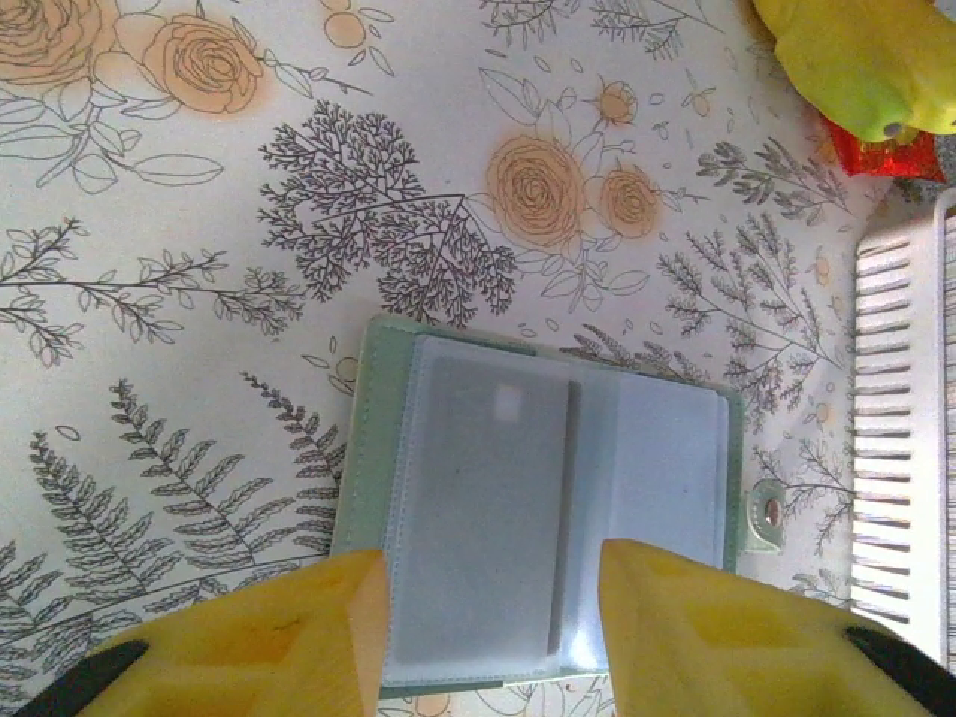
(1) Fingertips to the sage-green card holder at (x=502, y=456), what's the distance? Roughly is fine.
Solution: 82 mm
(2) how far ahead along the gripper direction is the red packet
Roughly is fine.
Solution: 240 mm
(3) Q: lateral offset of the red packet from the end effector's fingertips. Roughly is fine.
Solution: right by 213 mm
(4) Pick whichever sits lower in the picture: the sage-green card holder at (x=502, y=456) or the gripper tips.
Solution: the gripper tips
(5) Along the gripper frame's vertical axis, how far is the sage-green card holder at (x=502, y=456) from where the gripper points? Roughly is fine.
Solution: down by 31 mm
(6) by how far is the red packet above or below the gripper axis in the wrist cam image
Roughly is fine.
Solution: up by 36 mm
